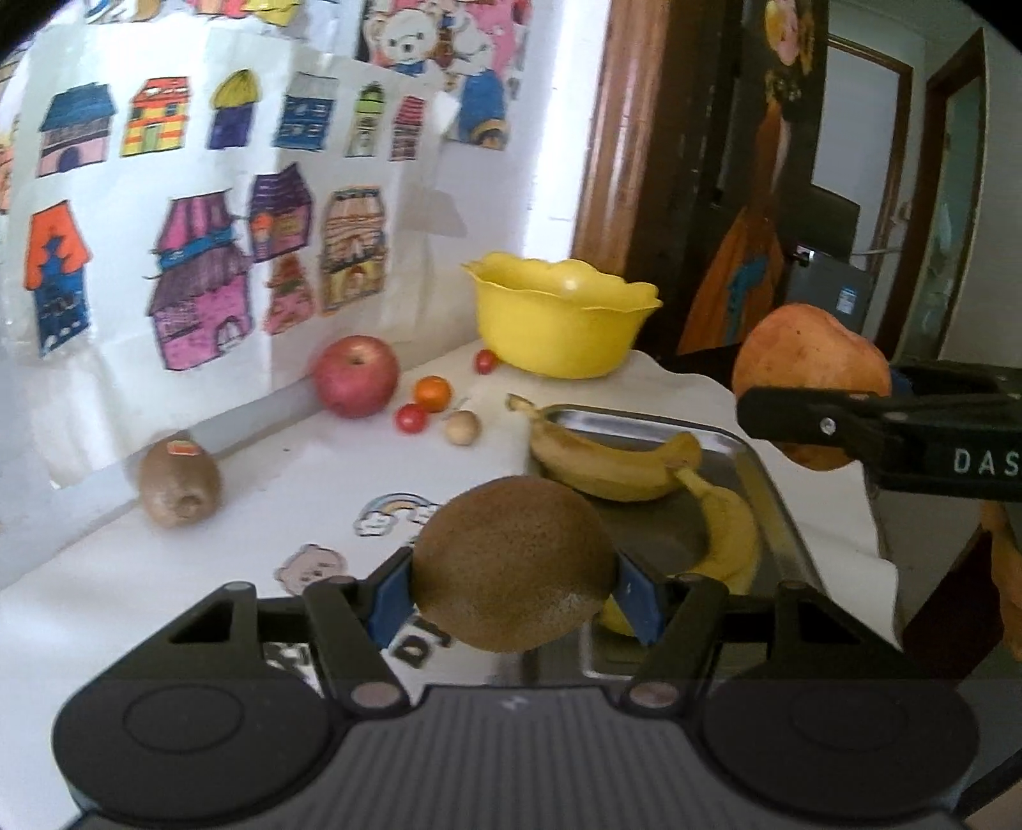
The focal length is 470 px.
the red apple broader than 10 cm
nope
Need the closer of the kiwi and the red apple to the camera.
the kiwi
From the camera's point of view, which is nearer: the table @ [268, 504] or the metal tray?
the table
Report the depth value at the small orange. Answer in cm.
38.8 cm
